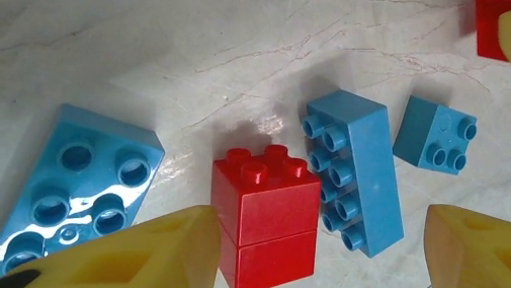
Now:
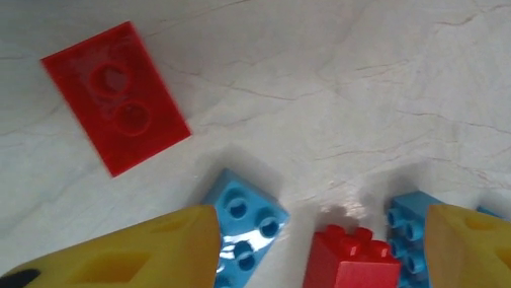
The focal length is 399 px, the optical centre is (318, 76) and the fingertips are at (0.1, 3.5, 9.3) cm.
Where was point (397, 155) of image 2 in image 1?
[307, 51]
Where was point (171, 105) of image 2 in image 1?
out of view
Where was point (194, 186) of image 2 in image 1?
[20, 135]
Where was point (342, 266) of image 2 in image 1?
[245, 200]
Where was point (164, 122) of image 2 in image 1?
out of view
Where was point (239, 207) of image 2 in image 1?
[80, 155]
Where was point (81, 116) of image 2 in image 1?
out of view
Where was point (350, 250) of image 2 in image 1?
[255, 179]
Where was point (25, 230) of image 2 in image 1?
out of view
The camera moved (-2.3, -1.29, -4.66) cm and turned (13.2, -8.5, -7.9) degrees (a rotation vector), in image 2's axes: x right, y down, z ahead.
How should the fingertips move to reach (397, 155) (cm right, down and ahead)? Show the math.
In image 1: (307, 51)
Lens distortion: small
With the camera's turn undone = (307, 51) rotated by (-13.2, 8.5, 7.9) degrees = (364, 146)
Shift in x = 364 - 397 = -33 px
Pixels from centre = 364 - 318 = 46 px
Depth = (focal length * move right - pixels from centre * move ahead) / shift = (399 * (-2.3) - 46 * (-4.66)) / (-33) = (-917.7 - (-214.36)) / (-33) = -703.34 / (-33) = 21.3 cm
Right of the camera = (x - centre x) * depth / focal length = (397 - 318) * 21.3 / 399 = 4.2 cm
Down from the camera = (y - centre y) * depth / focal length = (155 - 76) * 21.3 / 399 = 4.2 cm
From the fingertips = (right, down, depth) - fingertips = (4.2, 4.2, 21.3) - (0.1, 3.5, 9.3) = (4.1, 0.7, 12.0) cm
Would the fingertips close on that exact spot? no
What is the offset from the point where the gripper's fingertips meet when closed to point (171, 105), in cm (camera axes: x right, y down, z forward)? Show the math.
In image 1: out of view, so can't triangulate
Estimated depth ~ 14.9 cm
Right of the camera = (x - centre x) * depth / focal length = (171 - 318) * 14.9 / 399 = -5.5 cm
Down from the camera = (y - centre y) * depth / focal length = (105 - 76) * 14.9 / 399 = 1.1 cm
From the fingertips = (right, down, depth) - fingertips = (-5.5, 1.1, 14.9) - (0.1, 3.5, 9.3) = (-5.6, -2.4, 5.6) cm
Would the fingertips close on that exact spot? no
